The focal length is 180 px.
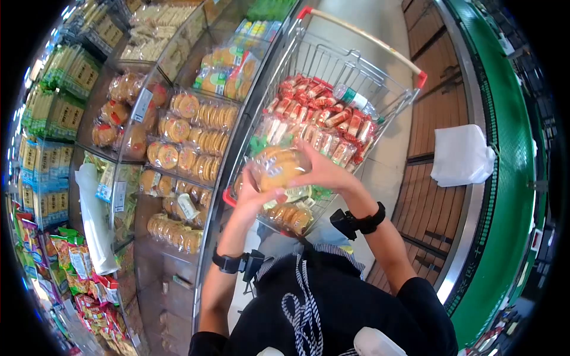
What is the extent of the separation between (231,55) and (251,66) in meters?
0.102

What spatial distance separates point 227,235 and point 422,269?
3.682 feet

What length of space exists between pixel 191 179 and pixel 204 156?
9.9cm

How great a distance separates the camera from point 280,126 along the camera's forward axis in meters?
0.608

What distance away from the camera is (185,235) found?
0.594 m

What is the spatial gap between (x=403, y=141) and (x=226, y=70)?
4.894 feet

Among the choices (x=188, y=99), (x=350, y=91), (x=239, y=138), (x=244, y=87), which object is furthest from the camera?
(x=239, y=138)

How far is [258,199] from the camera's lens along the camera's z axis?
322 mm

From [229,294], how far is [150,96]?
22.58 inches

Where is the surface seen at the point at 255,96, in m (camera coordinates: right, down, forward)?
(-0.128, -0.391, 0.758)

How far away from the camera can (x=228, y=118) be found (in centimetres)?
56.0

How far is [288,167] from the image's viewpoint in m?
0.327

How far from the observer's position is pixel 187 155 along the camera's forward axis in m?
0.557

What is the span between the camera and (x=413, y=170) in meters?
1.205

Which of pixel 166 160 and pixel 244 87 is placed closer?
pixel 166 160

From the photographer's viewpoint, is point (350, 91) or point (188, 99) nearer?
point (188, 99)

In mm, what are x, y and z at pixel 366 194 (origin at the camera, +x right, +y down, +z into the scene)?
(142, 22, 291)

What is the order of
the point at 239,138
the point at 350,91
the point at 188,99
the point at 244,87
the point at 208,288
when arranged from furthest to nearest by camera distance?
the point at 239,138, the point at 244,87, the point at 350,91, the point at 188,99, the point at 208,288

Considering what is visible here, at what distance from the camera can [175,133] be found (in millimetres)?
538

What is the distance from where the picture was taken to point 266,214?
695 millimetres

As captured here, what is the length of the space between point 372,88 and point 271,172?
1.792ft

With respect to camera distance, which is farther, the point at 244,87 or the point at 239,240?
the point at 244,87

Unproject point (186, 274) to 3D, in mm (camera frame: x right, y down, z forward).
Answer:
(-505, 482, 759)
